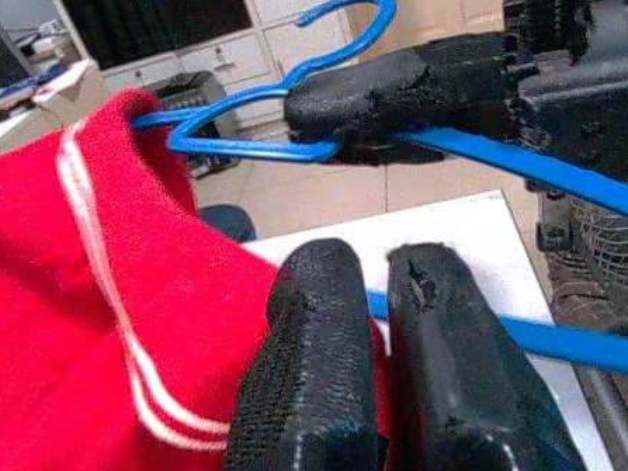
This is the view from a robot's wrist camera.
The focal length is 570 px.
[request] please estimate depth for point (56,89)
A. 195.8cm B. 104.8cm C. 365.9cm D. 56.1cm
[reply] B
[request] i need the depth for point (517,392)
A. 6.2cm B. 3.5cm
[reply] A
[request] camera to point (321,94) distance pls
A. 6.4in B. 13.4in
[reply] A
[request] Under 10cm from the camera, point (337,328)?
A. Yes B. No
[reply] A
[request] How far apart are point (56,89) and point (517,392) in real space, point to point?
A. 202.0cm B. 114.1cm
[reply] B
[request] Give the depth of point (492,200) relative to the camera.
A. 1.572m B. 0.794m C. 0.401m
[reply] C
